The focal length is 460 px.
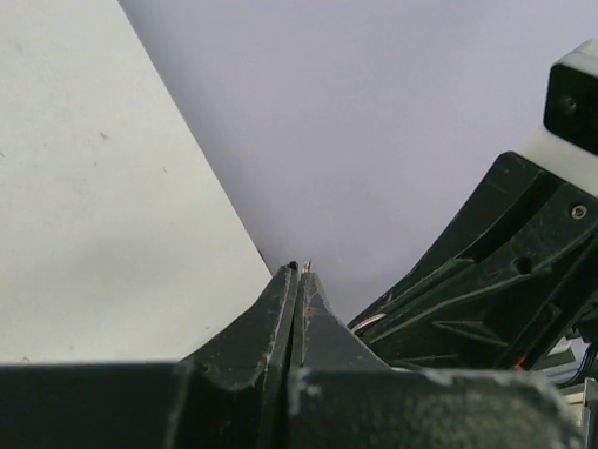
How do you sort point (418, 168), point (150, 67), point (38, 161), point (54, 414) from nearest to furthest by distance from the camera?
point (54, 414)
point (38, 161)
point (418, 168)
point (150, 67)

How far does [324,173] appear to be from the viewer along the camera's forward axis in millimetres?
769

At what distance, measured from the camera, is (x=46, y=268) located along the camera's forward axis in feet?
1.624

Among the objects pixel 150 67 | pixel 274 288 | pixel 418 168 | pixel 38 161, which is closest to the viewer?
pixel 274 288

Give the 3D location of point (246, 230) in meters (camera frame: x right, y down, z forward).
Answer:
(-0.092, 0.011, 0.811)

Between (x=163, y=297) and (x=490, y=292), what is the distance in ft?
1.619

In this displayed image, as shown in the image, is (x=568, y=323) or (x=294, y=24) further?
(x=294, y=24)

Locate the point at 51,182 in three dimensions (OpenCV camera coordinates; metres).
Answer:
(-0.287, -0.048, 0.542)

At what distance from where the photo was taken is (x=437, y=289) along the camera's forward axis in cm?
19.2

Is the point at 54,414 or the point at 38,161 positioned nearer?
the point at 54,414

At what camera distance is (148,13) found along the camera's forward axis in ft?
2.706

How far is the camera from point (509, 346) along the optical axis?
0.210 meters

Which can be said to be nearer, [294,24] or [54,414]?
[54,414]

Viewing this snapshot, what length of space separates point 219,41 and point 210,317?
459 millimetres

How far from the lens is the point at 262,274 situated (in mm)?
794

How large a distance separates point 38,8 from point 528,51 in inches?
26.16

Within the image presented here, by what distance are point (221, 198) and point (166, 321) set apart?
259 millimetres

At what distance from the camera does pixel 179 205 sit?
69.7 cm

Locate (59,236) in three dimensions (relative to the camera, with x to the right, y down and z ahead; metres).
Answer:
(-0.268, 0.014, 0.522)

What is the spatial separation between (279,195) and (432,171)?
0.268m

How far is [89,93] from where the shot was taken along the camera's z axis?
2.118ft

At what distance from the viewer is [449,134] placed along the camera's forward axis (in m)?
0.672

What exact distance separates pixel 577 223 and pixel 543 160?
4.1 cm
